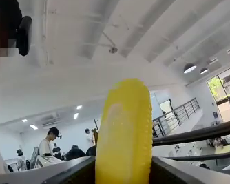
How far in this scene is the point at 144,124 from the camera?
78mm

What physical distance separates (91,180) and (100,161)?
2.3 centimetres

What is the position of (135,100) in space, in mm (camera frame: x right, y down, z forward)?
(16, 6, 82)

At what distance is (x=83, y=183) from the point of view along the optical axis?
63mm

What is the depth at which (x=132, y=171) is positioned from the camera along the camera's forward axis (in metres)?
0.064

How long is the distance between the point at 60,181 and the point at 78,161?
2.9cm

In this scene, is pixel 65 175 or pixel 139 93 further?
pixel 139 93

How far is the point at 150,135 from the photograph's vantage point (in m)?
0.078

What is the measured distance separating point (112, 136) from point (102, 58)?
3193 mm

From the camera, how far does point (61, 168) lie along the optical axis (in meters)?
0.063

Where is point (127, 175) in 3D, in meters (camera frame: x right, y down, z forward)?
(0.009, 0.064, 0.064)

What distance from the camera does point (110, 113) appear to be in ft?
0.280

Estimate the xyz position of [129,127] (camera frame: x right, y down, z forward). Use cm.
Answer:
(1.1, 2.7, 7.6)

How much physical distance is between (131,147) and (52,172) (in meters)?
0.063

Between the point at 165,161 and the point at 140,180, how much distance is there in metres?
0.027

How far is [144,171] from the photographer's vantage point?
67 millimetres

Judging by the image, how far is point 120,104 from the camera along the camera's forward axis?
0.084 meters

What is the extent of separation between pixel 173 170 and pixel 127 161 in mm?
35

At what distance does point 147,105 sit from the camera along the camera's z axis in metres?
0.083
